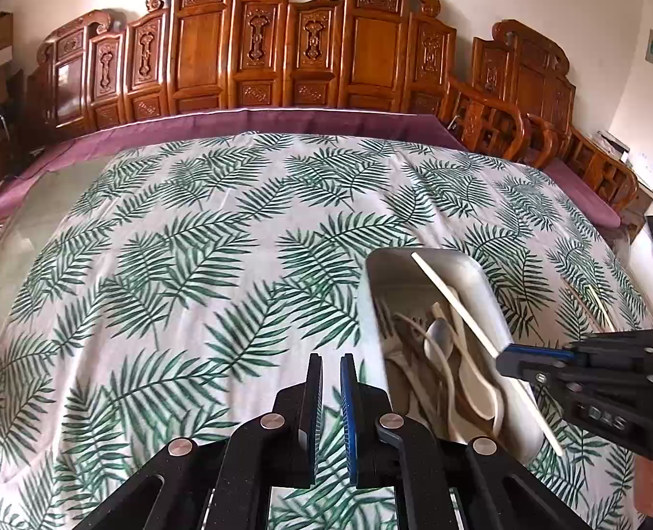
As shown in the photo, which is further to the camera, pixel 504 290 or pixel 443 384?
pixel 504 290

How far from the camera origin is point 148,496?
4.5 centimetres

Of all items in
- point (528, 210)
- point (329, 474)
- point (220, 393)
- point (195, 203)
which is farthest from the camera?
point (528, 210)

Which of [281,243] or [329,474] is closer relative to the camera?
[329,474]

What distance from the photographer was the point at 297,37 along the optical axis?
92.3cm

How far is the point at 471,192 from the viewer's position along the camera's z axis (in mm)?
485

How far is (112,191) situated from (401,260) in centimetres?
48.1

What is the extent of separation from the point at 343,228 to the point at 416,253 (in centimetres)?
12.0

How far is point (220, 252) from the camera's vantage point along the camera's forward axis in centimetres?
32.4

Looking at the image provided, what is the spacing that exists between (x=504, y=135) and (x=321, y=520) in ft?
3.310

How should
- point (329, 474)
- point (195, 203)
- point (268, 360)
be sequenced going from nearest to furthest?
point (329, 474) < point (268, 360) < point (195, 203)

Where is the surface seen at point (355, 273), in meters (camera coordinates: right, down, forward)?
(0.031, 0.009, 0.320)

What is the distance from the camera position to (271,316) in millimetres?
275

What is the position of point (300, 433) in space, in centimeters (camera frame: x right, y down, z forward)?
(-0.7, 4.7, 7.4)

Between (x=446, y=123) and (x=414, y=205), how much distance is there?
2.981 feet

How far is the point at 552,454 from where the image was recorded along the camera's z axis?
0.595 ft

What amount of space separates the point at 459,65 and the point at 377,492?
1487 millimetres

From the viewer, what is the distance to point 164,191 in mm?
411

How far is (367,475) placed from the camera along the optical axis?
0.060 meters

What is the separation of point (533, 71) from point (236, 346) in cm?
167.4

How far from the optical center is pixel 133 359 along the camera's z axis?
0.225 meters

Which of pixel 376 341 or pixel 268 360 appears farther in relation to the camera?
pixel 268 360

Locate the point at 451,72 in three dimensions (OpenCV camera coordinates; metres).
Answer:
(0.529, -0.850, 1.018)
